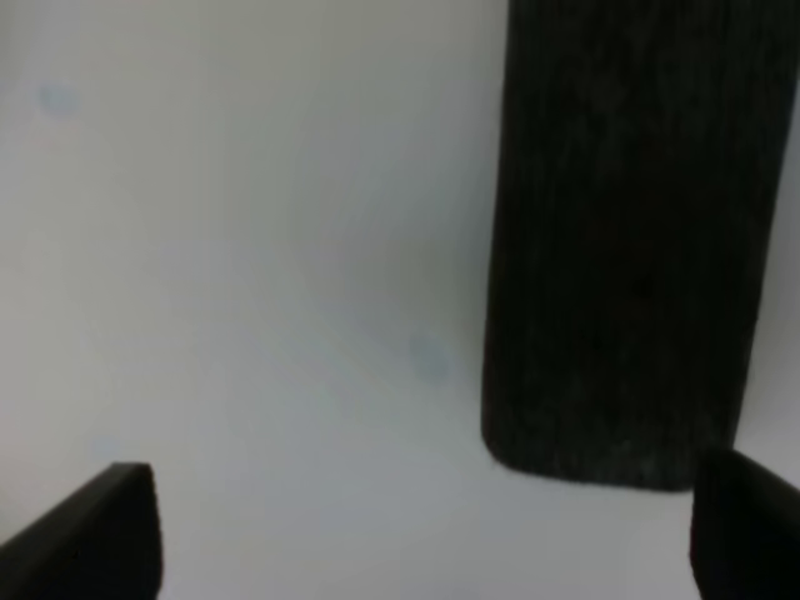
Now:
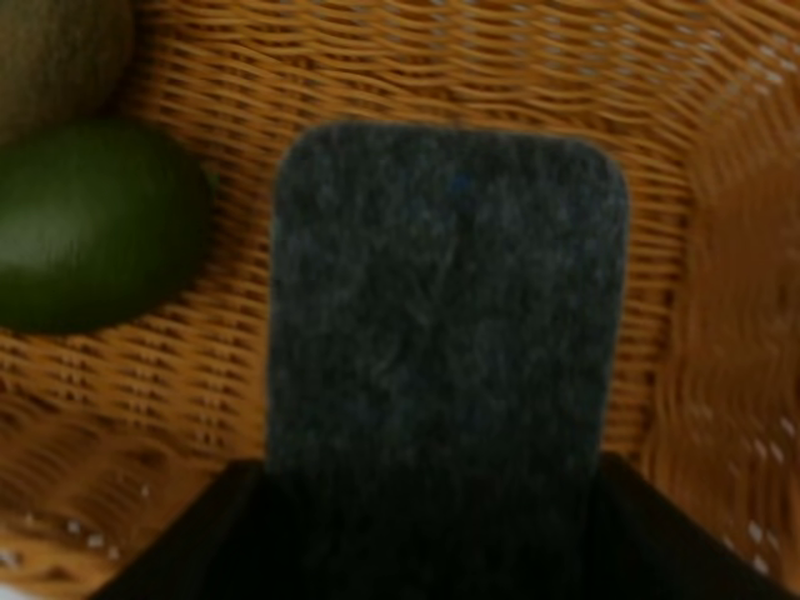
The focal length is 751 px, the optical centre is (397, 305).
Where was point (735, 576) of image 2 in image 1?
on the gripper
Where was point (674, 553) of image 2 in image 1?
on the gripper
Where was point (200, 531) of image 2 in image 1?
on the gripper
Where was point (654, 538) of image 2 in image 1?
on the gripper
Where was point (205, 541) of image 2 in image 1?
on the gripper
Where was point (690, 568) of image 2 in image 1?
on the gripper
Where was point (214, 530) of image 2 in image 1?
on the gripper
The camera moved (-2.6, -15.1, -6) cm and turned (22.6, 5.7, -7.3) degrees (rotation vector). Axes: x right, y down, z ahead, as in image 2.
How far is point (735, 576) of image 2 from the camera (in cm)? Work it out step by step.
Same point in image 1: it moves with the camera, so can't triangulate
Depth ≈ 8.8 cm
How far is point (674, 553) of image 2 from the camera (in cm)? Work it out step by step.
Same point in image 1: it moves with the camera, so can't triangulate
Depth ≈ 9.6 cm
